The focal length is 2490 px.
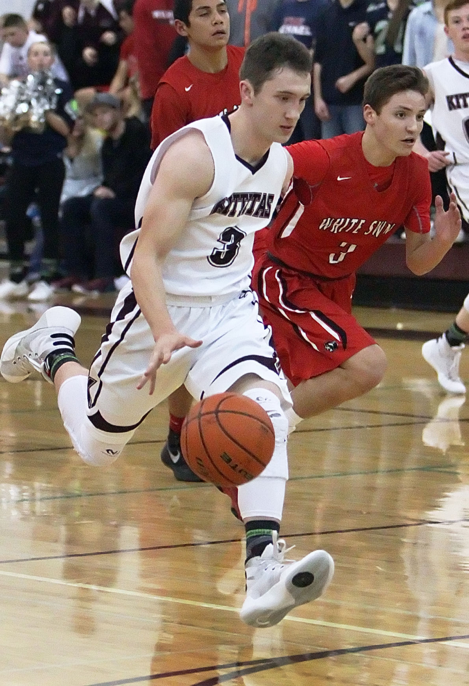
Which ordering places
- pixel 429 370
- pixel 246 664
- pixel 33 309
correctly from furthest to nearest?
pixel 33 309 → pixel 429 370 → pixel 246 664

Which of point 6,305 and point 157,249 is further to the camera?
point 6,305

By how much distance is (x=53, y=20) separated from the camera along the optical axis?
23.1m

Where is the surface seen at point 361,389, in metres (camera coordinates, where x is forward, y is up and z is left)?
(8.88, -0.17, -0.45)

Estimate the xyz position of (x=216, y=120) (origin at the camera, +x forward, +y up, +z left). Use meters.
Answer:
(6.84, 0.61, 0.05)

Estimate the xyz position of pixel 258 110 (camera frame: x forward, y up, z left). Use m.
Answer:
(6.66, 0.62, -0.06)

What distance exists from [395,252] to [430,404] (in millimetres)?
7249

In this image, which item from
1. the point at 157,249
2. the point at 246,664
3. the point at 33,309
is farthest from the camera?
the point at 33,309

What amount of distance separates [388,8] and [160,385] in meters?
11.2

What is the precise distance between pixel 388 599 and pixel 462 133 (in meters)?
6.50

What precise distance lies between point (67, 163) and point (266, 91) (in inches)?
610

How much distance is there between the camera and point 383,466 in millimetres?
9531

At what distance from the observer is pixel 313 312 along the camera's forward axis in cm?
898

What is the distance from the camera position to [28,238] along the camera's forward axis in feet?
76.6

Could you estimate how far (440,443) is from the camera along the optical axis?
409 inches

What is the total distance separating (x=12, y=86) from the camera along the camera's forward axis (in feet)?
67.4

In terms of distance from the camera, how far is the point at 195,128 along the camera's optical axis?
22.2ft

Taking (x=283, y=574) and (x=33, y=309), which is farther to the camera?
(x=33, y=309)

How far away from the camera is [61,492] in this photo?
8508 millimetres

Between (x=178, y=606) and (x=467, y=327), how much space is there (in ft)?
21.8

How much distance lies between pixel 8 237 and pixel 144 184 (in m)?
14.6

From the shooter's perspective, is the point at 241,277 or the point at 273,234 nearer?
the point at 241,277

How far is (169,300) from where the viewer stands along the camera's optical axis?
6.83 m
